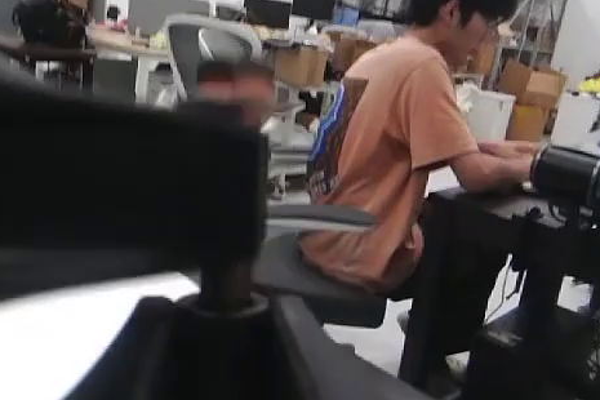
straight-line distance the cardboard box near (527, 124) to the sleeve near (435, 130) - 4.1 m
more distant: the cardboard box near (527, 124) or the sleeve - the cardboard box
the sleeve actual length - 0.2 m
